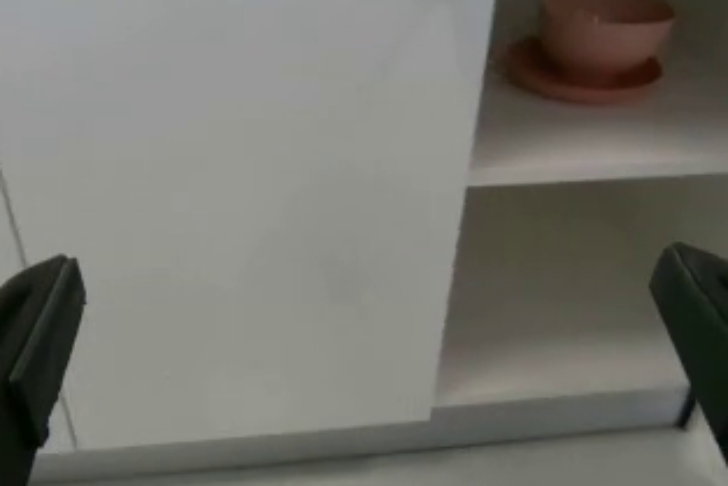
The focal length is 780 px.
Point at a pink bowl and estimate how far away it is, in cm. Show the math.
Pixel: (605, 24)
Endpoints: (540, 33), (668, 33)
Span in the image = 668 − 540 = 128 px
Actual span ≈ 12.7 cm
Distance = focal length × actual span / span in the image = 780 × 12.7 / 128 = 77.4 cm
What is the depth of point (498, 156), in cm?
72.1
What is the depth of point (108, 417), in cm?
79.8
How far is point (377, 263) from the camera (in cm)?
72.0
